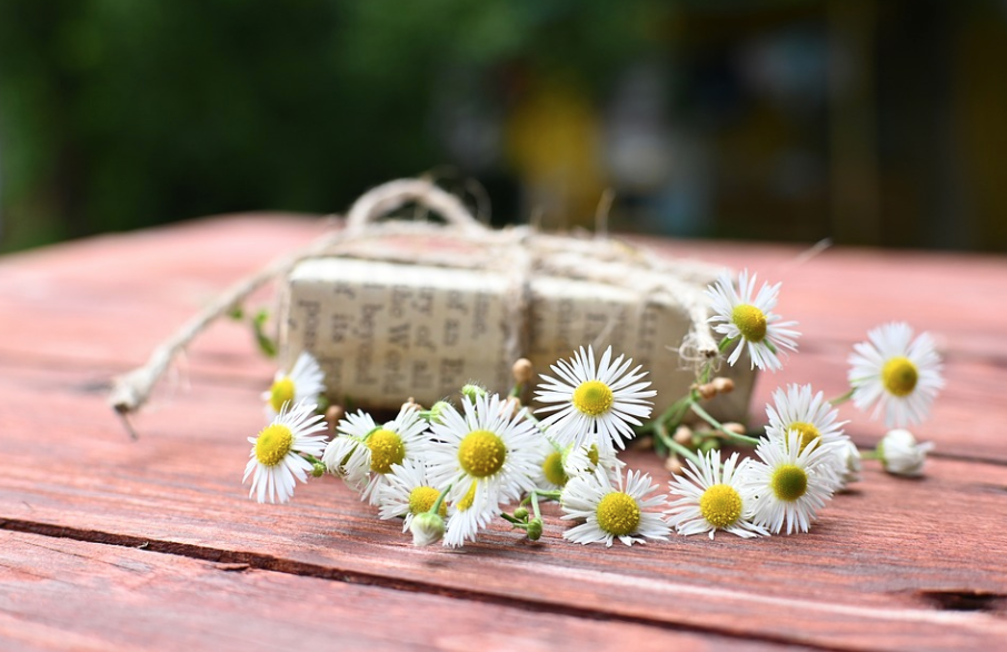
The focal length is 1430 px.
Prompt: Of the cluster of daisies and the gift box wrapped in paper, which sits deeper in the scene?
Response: gift box wrapped in paper

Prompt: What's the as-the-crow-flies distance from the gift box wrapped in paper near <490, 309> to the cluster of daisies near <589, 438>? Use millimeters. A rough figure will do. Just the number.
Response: 51

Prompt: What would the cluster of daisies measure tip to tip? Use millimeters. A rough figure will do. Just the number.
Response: 111

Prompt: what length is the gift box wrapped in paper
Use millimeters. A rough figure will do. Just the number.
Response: 91

